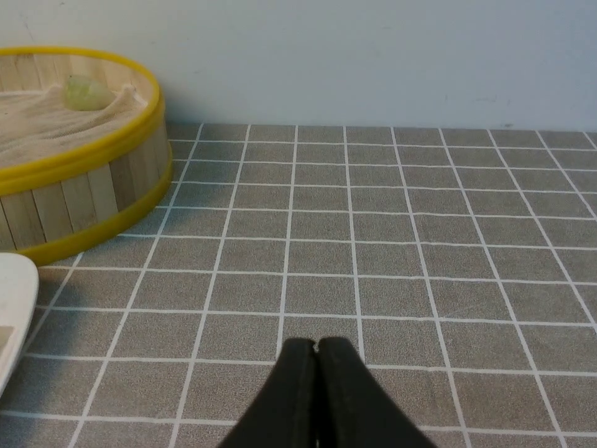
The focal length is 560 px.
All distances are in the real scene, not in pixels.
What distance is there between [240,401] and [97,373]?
8.3 centimetres

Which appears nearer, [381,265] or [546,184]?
[381,265]

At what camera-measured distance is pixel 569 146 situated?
1.831 feet

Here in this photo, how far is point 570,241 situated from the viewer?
0.423 metres

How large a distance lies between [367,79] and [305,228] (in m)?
0.204

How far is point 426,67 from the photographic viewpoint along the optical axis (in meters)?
0.554

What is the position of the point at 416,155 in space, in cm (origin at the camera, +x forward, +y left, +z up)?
(54.2, -11.3, 6.6)

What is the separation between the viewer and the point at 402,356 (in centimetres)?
32.4

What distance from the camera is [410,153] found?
0.544 m

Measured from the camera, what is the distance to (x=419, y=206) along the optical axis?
18.18 inches

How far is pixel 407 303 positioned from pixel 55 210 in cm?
24.0

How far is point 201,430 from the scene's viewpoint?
11.09 inches

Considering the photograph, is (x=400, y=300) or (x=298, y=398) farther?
(x=400, y=300)

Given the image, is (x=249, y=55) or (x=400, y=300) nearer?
(x=400, y=300)

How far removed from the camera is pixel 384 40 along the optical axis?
53.9cm

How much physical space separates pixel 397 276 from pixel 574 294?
4.54 inches

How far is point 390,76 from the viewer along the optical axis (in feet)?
1.835

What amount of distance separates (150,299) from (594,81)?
0.469m

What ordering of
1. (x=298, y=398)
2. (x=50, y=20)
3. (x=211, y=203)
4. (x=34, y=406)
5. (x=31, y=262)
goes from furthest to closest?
(x=50, y=20) → (x=211, y=203) → (x=31, y=262) → (x=34, y=406) → (x=298, y=398)

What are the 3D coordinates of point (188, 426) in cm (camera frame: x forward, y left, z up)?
(28.3, 5.5, -10.2)

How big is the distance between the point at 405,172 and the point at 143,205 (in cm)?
23.1

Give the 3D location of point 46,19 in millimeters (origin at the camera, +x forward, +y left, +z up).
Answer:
(537, 237, 192)

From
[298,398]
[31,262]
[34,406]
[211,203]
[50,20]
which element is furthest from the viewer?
[50,20]
